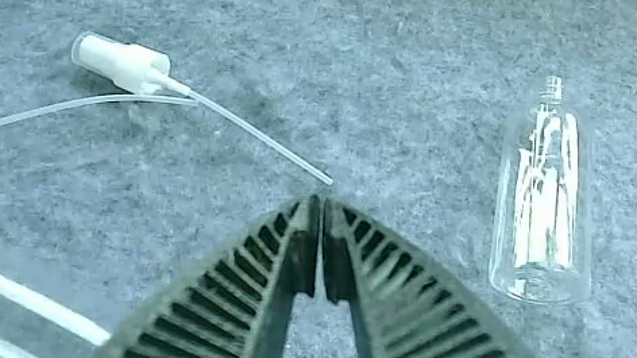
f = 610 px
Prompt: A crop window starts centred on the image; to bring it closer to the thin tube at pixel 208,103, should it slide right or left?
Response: left

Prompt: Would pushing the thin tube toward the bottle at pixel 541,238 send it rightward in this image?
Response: yes

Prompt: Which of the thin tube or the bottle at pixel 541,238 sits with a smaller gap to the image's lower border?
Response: the bottle

